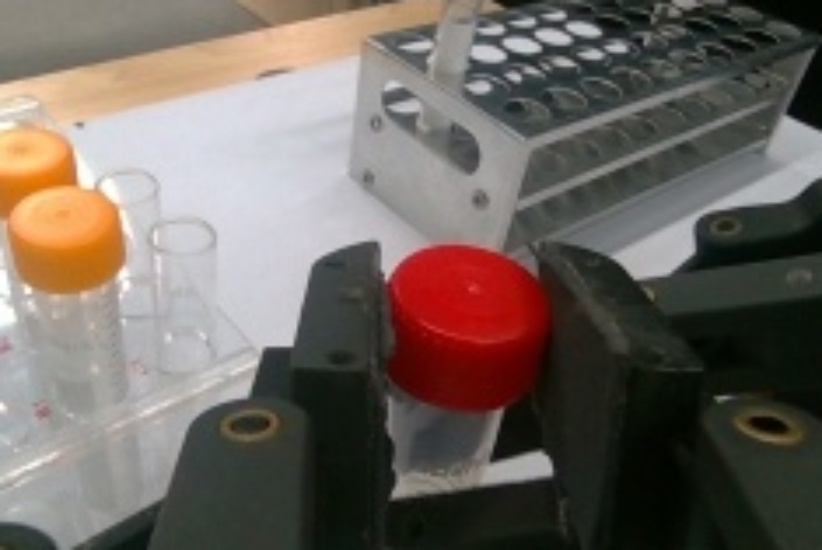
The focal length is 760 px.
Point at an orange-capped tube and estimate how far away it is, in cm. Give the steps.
Position in the image: (64, 222)
Edges: (24, 310), (117, 294)
Apparent size = sqrt((117 - 24)^2 + (310 - 294)^2) = 94 px
Physical size: about 1.9 cm
Distance = focal length * physical size / apparent size = 760 * 1.9 / 94 = 15.4 cm
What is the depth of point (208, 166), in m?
0.380
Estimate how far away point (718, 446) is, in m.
0.066
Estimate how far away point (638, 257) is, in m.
0.364
